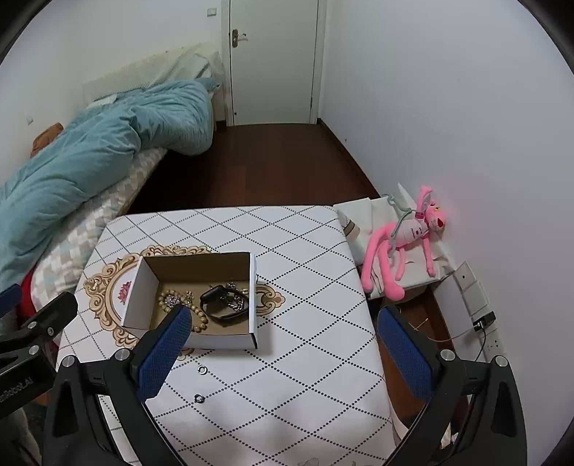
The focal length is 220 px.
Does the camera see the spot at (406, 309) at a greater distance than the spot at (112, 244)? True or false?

True.

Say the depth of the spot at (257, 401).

22.9 cm.

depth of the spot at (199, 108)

116.2 cm.

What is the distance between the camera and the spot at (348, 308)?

33.2 cm.

